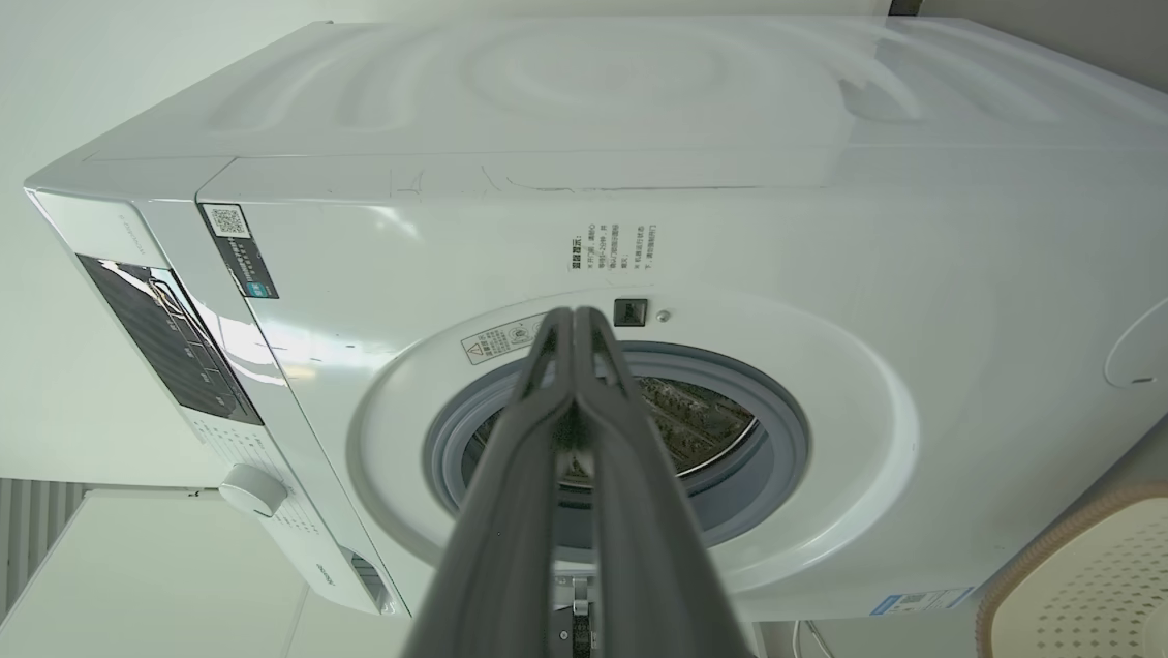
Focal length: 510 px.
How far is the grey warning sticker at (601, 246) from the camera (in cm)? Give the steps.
Actual span ≈ 4.9 cm
Opposite edges: (571, 246), (657, 248)
Apparent span = √((657 - 571)² + (248 - 246)²) = 86 px
Depth = focal length × actual span / apparent span = 510 × 4.9 / 86 = 29.1 cm
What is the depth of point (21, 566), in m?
1.317
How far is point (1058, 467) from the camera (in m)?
0.437
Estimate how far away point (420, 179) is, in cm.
28.1
